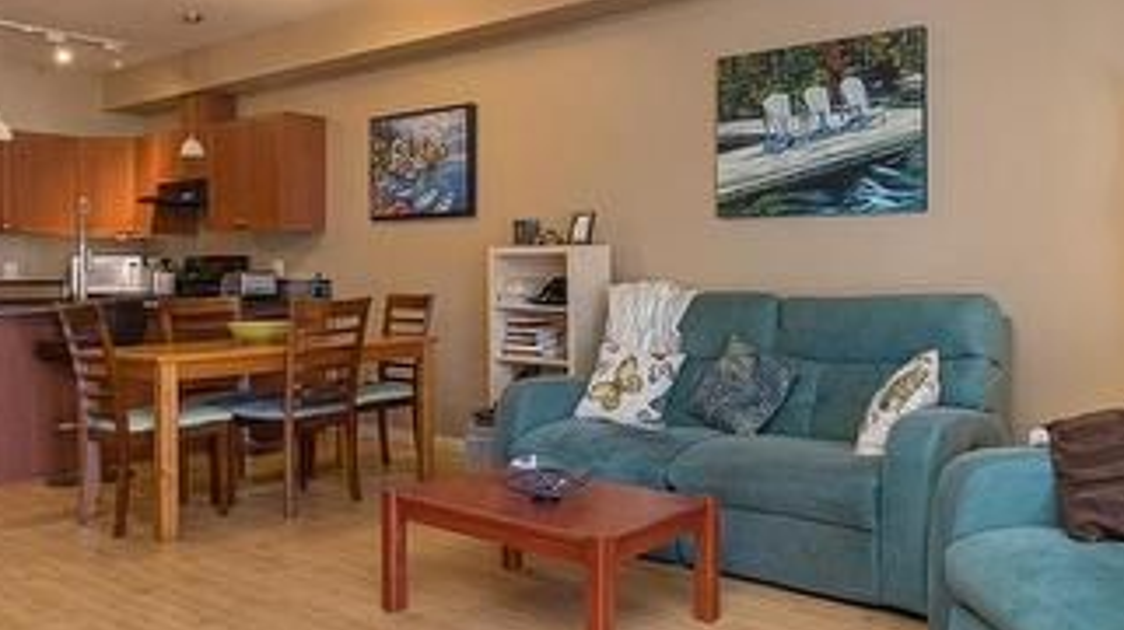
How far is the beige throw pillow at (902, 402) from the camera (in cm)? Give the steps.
Edge pixels: (855, 441), (940, 365)
True size ≈ 38.0 cm
Size in the image = √((940 − 855)² + (441 − 365)²) = 114 px
Focal length ≈ 990 px
Distance = focal length × true size ÷ size in the image = 990 × 38.0 ÷ 114 = 330.0 cm
